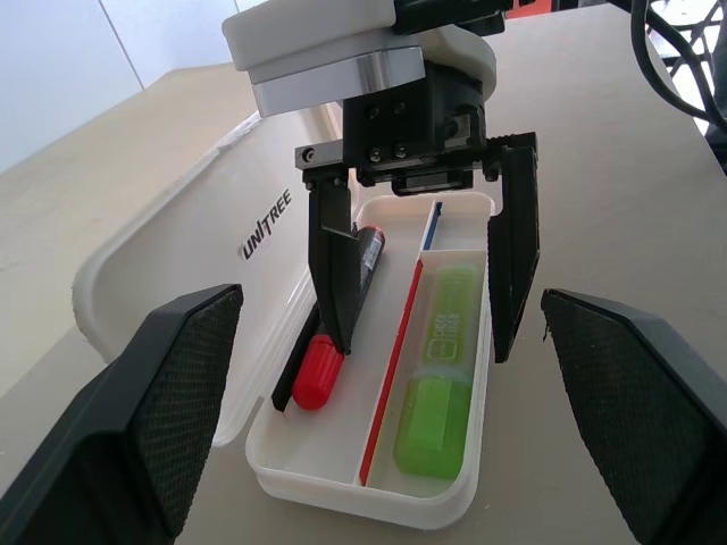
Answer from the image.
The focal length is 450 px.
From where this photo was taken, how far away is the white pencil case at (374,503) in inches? 5.8 inches.
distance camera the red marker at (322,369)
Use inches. 7.6 inches.
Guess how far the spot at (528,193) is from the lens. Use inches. 5.6 inches.
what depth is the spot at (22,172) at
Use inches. 21.3 inches.
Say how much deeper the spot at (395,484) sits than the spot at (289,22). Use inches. 2.0 inches.
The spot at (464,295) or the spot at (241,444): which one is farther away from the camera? The spot at (464,295).
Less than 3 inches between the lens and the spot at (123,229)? No.
